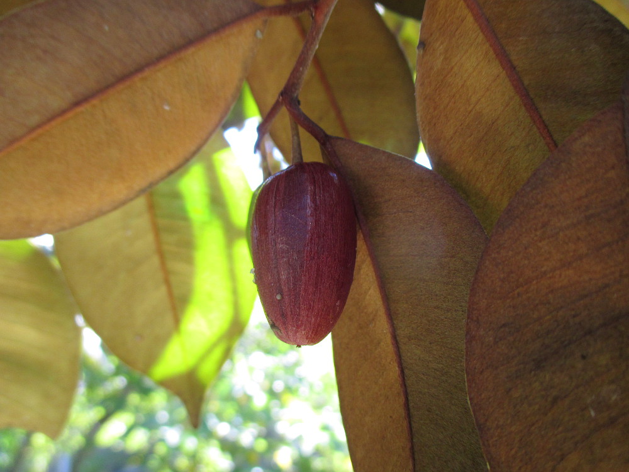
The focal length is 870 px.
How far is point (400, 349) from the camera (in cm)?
14.8
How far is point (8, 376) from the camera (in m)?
0.202
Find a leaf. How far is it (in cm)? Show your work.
Pixel: (170, 274)
Edges: (150, 375), (213, 141)
Size in the image = √((213 − 150)² + (375 − 141)²) = 242 px
Real size ≈ 5.9 cm
Distance from the camera = focal length × real size ÷ size in the image = 870 × 5.9 ÷ 242 = 21.2 cm
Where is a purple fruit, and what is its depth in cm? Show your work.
Pixel: (304, 250)
Edges: (301, 345), (306, 162)
Size in the image = √((306 − 301)² + (345 − 162)²) = 183 px
Real size ≈ 3.1 cm
Distance from the camera = focal length × real size ÷ size in the image = 870 × 3.1 ÷ 183 = 14.7 cm
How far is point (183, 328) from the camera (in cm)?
21.2
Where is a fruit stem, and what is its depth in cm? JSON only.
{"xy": [295, 143], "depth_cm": 16.2}
